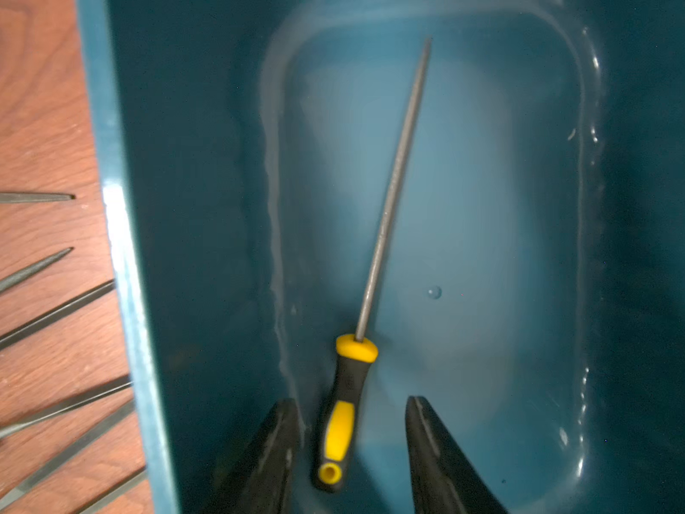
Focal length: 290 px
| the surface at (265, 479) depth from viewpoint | 6.5 centimeters |
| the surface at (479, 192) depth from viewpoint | 11.3 centimeters |
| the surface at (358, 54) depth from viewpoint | 10.6 centimeters |
